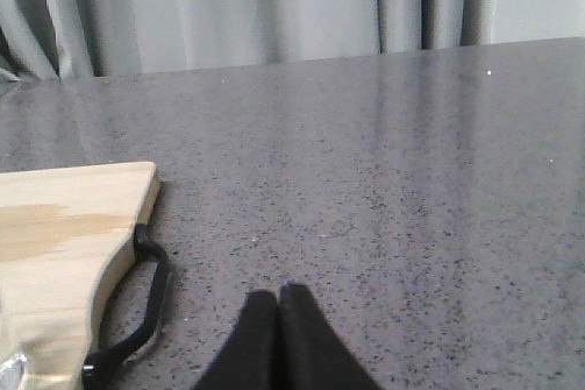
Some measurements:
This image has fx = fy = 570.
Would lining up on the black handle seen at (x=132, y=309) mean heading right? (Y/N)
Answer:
N
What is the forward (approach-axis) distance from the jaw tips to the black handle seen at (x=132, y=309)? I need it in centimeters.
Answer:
13.1 centimetres
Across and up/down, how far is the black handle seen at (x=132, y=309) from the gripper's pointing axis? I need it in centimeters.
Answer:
left by 6.9 centimetres, then down by 8.2 centimetres
